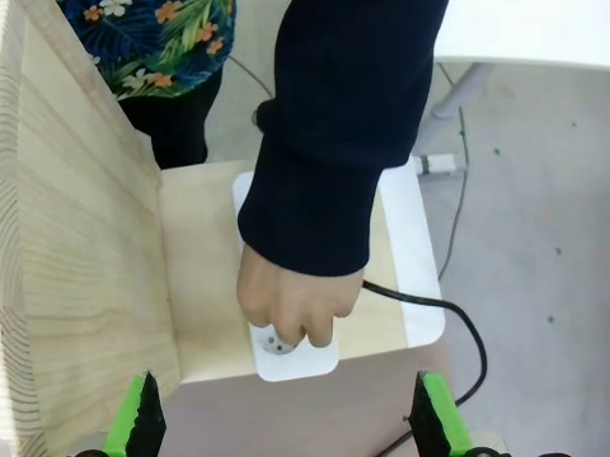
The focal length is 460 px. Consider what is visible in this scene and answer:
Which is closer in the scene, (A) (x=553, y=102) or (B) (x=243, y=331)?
(B) (x=243, y=331)

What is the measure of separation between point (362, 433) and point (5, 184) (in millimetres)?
418

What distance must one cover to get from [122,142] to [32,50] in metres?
0.14

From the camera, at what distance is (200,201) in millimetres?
421

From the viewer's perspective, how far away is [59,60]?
0.18 m

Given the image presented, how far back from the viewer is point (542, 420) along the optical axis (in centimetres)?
135.1

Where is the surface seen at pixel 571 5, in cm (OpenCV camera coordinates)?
(44.3, -37.4, 61.1)

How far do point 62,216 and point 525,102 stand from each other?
1.76 metres

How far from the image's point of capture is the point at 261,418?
435 mm

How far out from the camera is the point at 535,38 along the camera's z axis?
58.2 centimetres

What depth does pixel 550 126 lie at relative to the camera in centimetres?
157.3

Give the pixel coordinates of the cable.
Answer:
(463, 315)

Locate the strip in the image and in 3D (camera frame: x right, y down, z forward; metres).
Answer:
(296, 354), at (-0.006, 0.101, 0.361)

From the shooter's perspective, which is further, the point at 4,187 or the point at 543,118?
the point at 543,118

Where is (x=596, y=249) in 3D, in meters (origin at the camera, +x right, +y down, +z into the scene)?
(1.100, 0.061, 1.496)

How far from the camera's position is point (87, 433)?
0.16 m

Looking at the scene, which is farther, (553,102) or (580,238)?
(553,102)

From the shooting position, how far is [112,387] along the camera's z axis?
20.2 centimetres

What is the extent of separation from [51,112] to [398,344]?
1.137 ft
